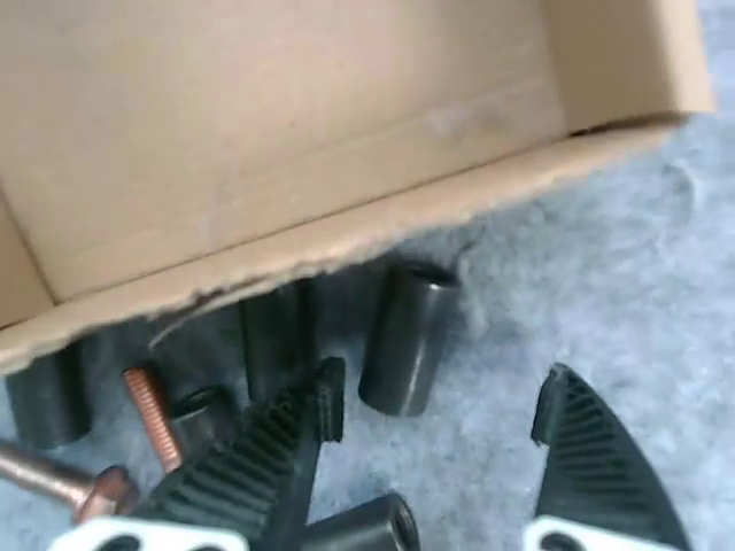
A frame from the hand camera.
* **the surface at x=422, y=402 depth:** 12.5 centimeters
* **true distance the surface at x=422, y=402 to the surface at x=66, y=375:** 9.6 centimeters
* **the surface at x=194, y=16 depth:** 12.0 centimeters
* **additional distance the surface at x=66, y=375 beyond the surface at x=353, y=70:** 2.1 centimeters
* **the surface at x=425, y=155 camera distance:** 12.0 centimeters
